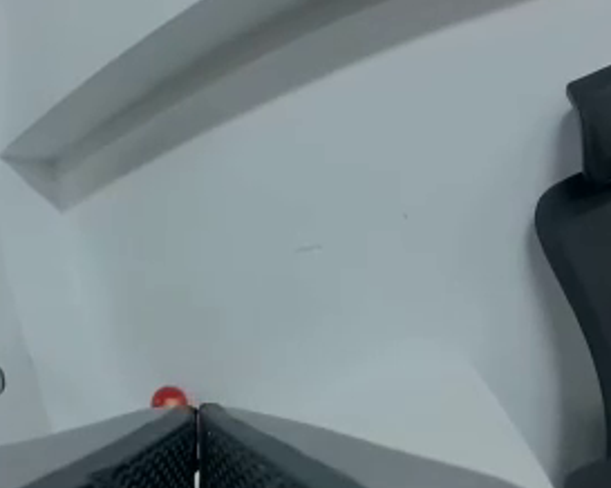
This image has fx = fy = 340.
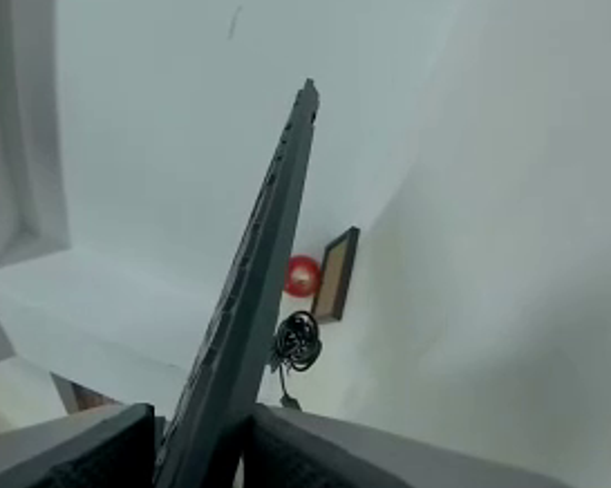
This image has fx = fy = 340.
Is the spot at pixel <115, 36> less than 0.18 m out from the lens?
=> no
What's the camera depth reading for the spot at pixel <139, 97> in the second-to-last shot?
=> about 0.680 m
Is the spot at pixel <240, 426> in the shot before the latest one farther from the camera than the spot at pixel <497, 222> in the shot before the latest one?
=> no
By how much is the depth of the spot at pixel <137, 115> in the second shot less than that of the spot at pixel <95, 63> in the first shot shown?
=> 0.079 m
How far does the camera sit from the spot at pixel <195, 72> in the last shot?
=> about 0.414 m
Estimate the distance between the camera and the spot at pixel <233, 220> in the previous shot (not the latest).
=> about 0.668 m
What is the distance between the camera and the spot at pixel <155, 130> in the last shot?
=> about 0.464 m
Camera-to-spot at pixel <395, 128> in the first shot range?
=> about 0.611 m
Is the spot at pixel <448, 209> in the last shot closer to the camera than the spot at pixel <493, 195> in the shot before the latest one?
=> yes
